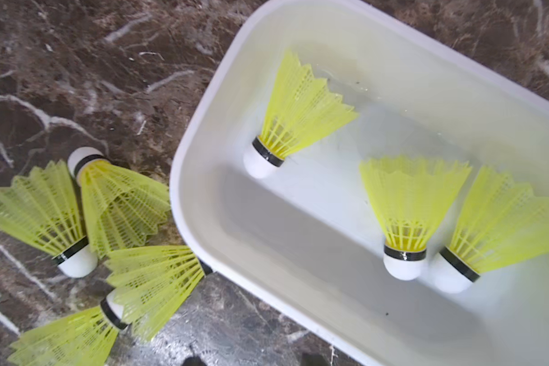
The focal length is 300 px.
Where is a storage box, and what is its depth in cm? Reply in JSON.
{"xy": [361, 312], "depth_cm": 22.6}
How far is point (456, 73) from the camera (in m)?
0.169
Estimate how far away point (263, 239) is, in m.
0.232
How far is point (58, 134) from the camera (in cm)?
25.3
